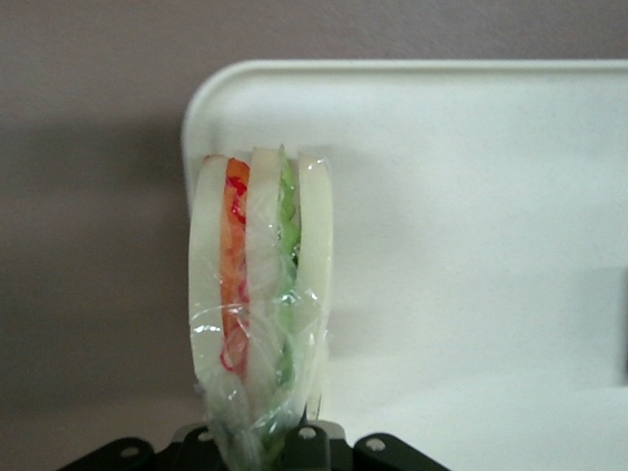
### If you measured straight from point 64,469 to point 89,431 with a ruler, what would you get (inches)? A rough figure will do. Answer in JSON.
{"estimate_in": 7}

### 20 in — is point 466,310 closer than that to the camera? Answer in JSON.
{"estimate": true}

### Point 232,458 is how far from the camera (inches)? A rough figure will do. Answer in JSON.
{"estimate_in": 4}

### how far away is point 466,310 from point 345,347
Measure in inches. A rough figure will do. Answer in JSON.
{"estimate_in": 3}

### What depth would a depth sensor at the camera report for point 345,347 (inches)? A rough figure will do. Answer in JSON.
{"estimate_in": 9}

